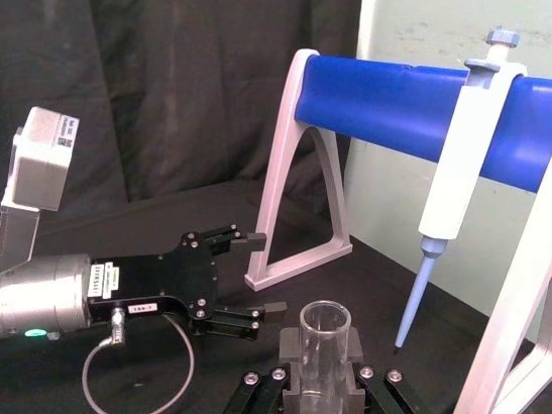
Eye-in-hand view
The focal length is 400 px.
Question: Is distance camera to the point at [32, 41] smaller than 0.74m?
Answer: yes

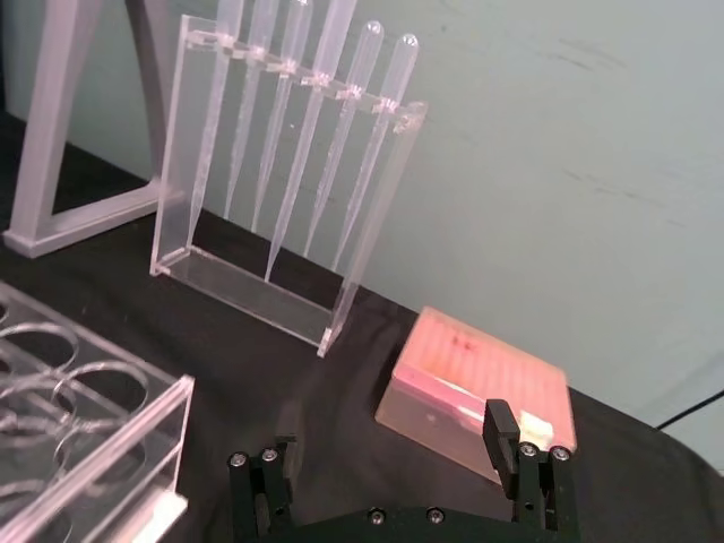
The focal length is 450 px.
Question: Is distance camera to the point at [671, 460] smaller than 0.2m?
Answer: no

